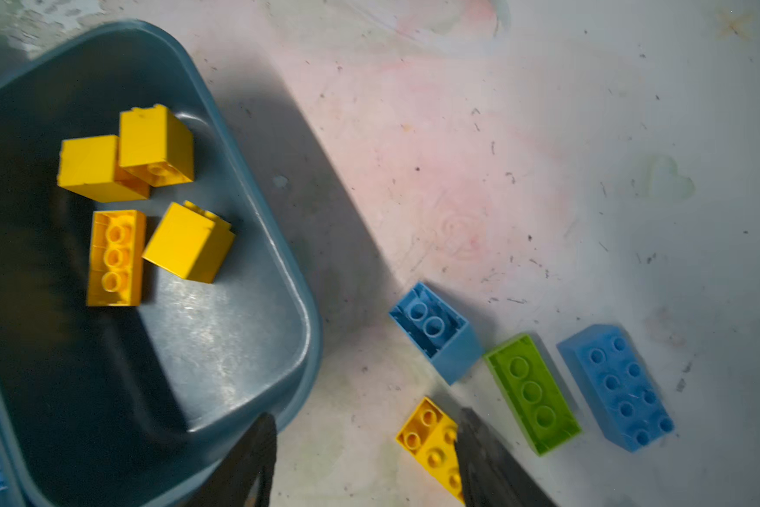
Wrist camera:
Input: If the green brick @ (x=517, y=367) were moved farther out on its current side of the gripper, which way would it go in the image, left or right?
Output: right
Input: Suppose the blue lego @ (x=598, y=353) is slid to the left in the camera's view while the gripper stays still. Relative to the gripper, is the blue lego @ (x=598, y=353) moving away from it or toward it?
Output: toward it
